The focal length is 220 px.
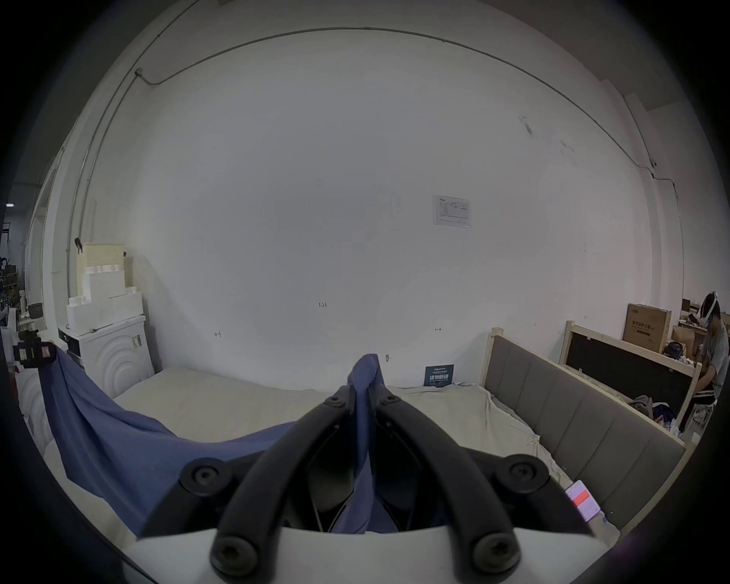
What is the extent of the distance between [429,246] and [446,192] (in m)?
0.322

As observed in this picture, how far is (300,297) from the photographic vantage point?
3.499 feet

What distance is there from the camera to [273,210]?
1.014 meters

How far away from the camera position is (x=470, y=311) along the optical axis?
1.115 m

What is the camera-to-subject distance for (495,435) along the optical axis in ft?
2.051

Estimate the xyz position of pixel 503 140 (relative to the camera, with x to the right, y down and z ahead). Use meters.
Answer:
(0.918, -1.004, 1.003)

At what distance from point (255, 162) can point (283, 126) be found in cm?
27.1

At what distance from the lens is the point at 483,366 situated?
1105 millimetres

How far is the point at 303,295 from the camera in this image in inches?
41.99

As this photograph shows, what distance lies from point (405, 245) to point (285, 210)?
646 mm

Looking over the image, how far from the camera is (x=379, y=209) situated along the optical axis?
103.8 centimetres

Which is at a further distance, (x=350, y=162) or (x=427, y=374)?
(x=427, y=374)

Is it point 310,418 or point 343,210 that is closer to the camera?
point 310,418

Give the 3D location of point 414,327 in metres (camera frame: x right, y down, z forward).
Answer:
(0.257, 0.182, 1.109)

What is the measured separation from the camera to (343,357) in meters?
1.105

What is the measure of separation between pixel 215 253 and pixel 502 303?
168.5cm

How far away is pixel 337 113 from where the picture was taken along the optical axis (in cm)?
95.5

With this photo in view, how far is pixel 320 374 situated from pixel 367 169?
1.119 m

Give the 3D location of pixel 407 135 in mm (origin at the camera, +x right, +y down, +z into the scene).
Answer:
(237, -878, 990)

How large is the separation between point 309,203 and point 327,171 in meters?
0.198
